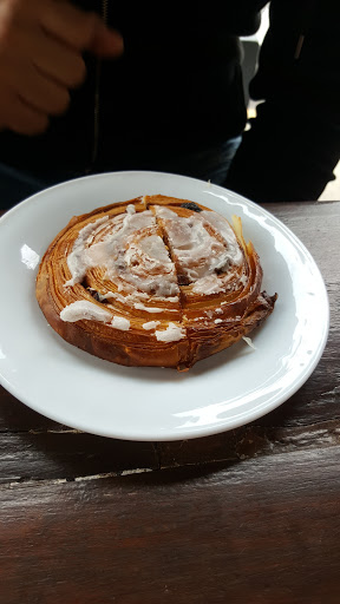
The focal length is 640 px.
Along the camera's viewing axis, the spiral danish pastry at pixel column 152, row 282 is 36.4 centimeters out.
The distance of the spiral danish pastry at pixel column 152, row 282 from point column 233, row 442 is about 10.0 centimeters.
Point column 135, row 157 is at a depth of 53.9 centimeters.
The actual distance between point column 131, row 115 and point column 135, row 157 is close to 3.8 centimeters.
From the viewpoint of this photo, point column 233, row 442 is 33.2 centimeters away.
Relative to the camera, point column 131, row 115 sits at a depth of 51.4 centimeters.
